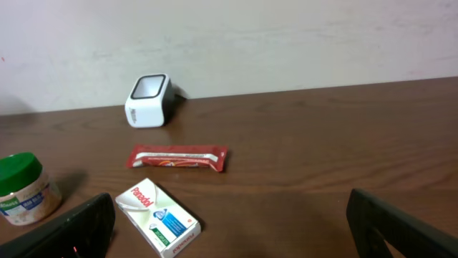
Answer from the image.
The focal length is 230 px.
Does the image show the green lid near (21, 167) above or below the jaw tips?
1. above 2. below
1
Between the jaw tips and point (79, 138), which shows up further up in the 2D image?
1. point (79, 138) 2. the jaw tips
1
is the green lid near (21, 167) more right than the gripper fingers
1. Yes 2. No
2
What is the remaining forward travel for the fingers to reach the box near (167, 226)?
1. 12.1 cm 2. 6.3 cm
1
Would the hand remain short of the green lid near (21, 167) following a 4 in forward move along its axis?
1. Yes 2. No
1
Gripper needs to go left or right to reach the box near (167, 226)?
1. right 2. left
2
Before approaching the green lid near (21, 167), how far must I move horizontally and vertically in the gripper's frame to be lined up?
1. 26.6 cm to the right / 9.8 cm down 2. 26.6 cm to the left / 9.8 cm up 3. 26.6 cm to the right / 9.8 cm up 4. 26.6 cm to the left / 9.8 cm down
4
